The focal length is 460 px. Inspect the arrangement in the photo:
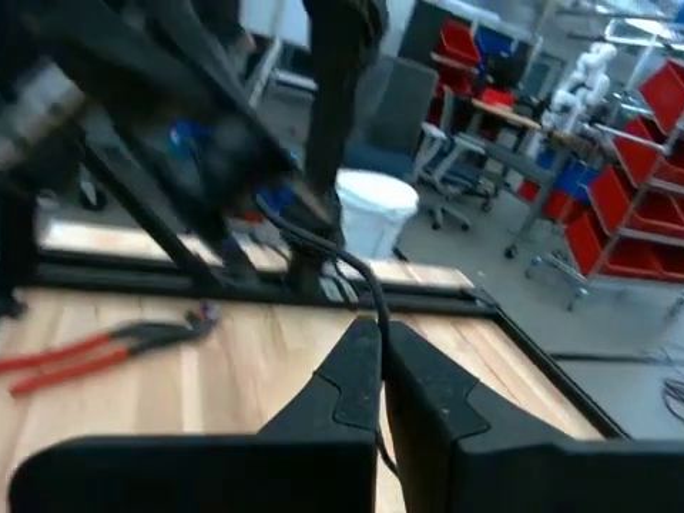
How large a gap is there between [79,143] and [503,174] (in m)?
4.237

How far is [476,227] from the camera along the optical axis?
158.17 inches

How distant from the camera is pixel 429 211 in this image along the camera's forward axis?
12.769ft

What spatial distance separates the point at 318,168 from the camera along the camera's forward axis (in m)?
0.582

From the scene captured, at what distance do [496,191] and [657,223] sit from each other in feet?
5.538

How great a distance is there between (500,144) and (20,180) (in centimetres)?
417.0

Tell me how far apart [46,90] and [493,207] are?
4644 millimetres

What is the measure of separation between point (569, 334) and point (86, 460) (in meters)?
3.030

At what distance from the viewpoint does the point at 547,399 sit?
654mm

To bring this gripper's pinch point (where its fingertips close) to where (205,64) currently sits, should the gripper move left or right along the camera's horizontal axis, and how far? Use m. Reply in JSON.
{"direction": "left", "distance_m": 0.059}

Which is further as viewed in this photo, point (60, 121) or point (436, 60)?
point (436, 60)

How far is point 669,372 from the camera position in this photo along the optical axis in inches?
103.96

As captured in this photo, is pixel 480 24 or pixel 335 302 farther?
pixel 480 24

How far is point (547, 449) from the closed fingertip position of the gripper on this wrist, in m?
0.070

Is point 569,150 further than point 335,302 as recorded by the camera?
Yes

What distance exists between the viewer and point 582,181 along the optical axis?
3.227 metres

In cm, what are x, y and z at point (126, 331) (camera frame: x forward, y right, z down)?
(51.3, -24.3, 8.4)

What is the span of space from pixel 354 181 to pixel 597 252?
1921 millimetres

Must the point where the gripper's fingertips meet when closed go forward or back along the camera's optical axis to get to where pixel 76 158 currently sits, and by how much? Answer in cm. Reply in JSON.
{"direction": "forward", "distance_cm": 11.0}

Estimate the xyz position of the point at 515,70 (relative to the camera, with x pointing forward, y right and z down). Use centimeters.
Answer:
(441.8, 165.7, -178.2)

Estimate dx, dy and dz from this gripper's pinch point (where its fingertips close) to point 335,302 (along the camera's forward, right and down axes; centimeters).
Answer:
(58.5, -2.0, 5.0)

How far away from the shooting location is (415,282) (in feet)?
2.750

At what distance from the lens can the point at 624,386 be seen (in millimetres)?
2343

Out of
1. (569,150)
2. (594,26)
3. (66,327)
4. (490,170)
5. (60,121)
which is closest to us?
(60,121)

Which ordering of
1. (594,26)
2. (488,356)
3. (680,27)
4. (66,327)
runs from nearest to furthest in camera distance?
(66,327)
(488,356)
(680,27)
(594,26)

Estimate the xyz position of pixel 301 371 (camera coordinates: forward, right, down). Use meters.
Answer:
(0.555, -0.049, 0.138)

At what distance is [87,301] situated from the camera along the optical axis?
1.819ft
